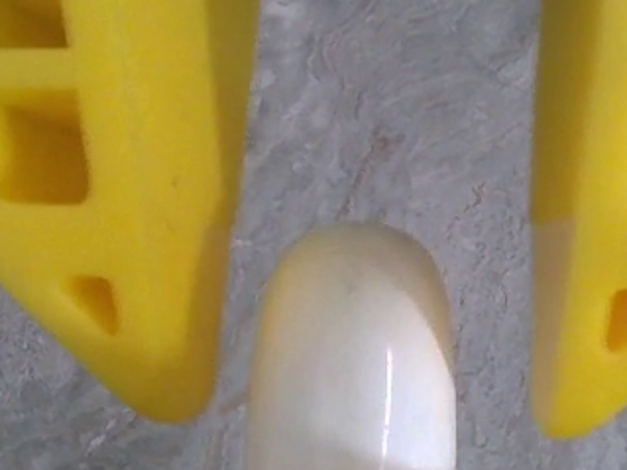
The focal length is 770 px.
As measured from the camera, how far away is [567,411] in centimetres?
6.6

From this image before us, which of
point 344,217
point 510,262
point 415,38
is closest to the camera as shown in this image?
point 510,262

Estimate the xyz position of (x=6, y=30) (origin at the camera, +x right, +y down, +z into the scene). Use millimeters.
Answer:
(-28, -18, 70)

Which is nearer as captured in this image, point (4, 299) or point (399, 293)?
point (399, 293)

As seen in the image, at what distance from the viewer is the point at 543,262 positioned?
74mm

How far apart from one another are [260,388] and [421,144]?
0.278 metres

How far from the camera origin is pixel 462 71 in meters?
0.354

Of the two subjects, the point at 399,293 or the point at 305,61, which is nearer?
the point at 399,293

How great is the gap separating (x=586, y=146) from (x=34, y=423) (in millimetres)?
284

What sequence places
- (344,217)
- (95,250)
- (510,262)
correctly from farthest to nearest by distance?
(344,217) > (510,262) > (95,250)

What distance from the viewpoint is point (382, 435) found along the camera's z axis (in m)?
0.065

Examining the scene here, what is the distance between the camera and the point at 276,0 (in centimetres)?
39.5

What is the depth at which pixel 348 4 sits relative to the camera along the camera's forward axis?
386 millimetres

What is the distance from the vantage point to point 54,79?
0.062m

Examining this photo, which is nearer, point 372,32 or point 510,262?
point 510,262

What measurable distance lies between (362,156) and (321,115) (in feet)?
0.100

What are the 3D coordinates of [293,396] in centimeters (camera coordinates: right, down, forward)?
(-0.2, 1.4, 6.7)

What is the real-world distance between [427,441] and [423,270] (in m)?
0.017

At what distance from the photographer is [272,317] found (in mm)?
73

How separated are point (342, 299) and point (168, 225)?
1.7cm

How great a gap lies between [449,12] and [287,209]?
13.1cm

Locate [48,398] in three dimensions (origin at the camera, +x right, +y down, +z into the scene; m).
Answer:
(-0.104, 0.064, 0.303)

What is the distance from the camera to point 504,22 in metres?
0.366
